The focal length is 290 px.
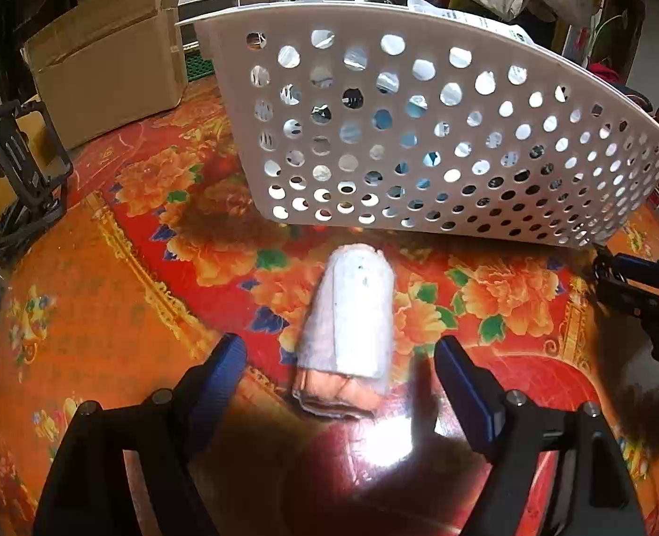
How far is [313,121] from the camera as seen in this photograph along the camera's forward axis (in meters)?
0.100

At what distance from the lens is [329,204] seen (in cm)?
14.1

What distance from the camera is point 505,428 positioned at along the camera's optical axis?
60 millimetres

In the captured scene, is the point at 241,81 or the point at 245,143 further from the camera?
the point at 245,143

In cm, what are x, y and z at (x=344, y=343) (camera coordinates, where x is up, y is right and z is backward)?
(-2.6, 0.5, -9.8)

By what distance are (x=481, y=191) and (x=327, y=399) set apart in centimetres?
11.2

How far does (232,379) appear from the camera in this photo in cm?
10.0

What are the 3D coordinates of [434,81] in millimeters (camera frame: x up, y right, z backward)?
(63, 35, -78)

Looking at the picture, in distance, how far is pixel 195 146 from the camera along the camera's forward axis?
0.764 ft

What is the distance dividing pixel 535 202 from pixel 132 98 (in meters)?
0.421

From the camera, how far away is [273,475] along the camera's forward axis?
9.5 cm

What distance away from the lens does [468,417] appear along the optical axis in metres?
0.075

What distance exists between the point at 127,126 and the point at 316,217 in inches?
13.03

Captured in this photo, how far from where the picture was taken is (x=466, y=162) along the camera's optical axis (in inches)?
4.16

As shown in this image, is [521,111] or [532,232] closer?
[521,111]

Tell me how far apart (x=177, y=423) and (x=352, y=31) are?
0.126 metres

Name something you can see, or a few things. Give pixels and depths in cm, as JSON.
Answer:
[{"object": "floral tablecloth", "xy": [112, 320], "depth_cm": 13.1}, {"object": "perforated white basket", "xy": [417, 118], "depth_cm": 9.2}]
